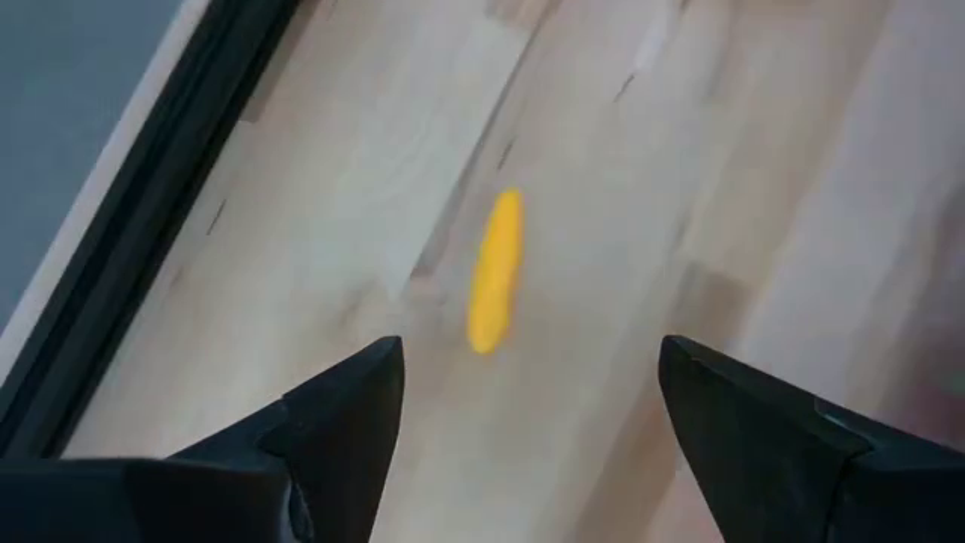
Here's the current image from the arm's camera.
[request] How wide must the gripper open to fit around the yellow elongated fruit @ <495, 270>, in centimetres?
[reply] 1.9 cm
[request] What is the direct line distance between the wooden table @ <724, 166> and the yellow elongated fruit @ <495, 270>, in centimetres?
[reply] 10.6 cm
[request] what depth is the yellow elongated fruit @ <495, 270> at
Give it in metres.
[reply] 0.190 m
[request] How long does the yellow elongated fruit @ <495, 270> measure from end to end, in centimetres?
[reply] 6.7 cm
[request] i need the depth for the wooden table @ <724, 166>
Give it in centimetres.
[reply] 20.2 cm
